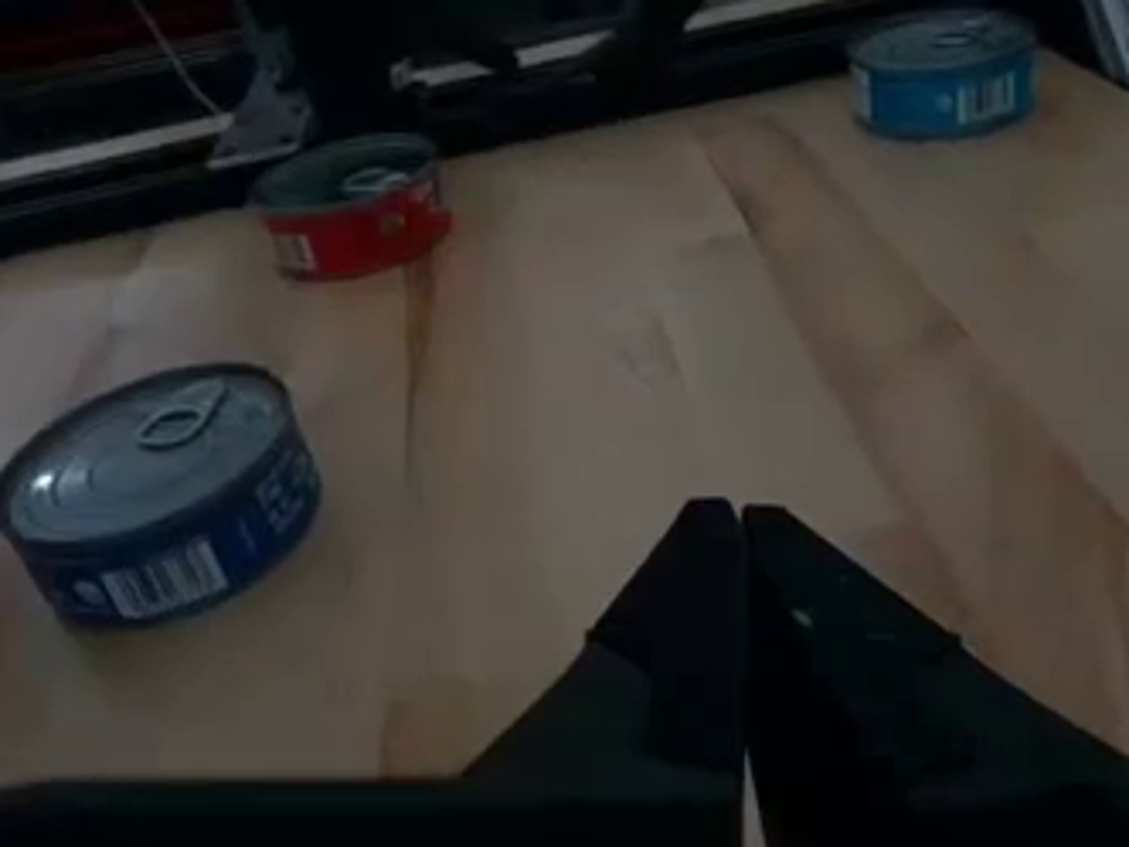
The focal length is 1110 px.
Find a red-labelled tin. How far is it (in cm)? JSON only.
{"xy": [351, 205], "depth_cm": 46.1}
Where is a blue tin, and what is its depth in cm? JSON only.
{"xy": [154, 498], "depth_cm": 29.6}
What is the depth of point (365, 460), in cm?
35.1
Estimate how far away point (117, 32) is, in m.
3.204
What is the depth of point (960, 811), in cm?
5.3
